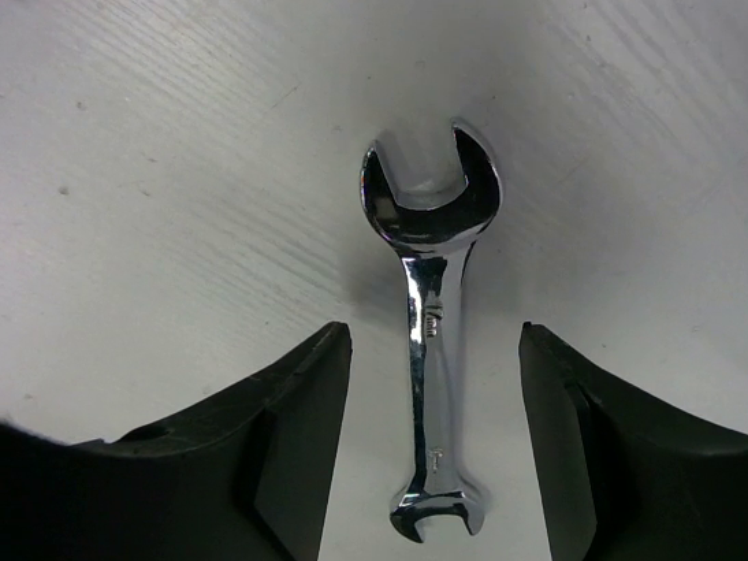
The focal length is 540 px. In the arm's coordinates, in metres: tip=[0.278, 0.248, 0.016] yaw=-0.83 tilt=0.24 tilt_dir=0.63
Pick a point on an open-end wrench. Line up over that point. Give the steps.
Open-end wrench: pixel (430, 330)
Spot straight below the gripper: (432, 315)
Offset right in the picture: about -0.001 m
Offset up in the picture: about -0.007 m
Picture right, in the arm's axes = (cos(yaw), sin(yaw)) = (cos(-0.83), sin(-0.83)) = (0.675, -0.738)
Picture up, in the arm's axes = (-sin(yaw), cos(yaw)) = (0.738, 0.675)
Move = offset right * picture right + offset up * picture up = -0.001 * (0.675, -0.738) + (-0.007) * (0.738, 0.675) = (-0.006, -0.004) m
Target = tip + move = (0.278, 0.248) + (-0.006, -0.004) = (0.272, 0.244) m
Length of the move = sqrt((-0.006)^2 + (-0.004)^2) = 0.007 m
Lined up before moving (within 0.02 m)? 0.007 < 0.02, so yes
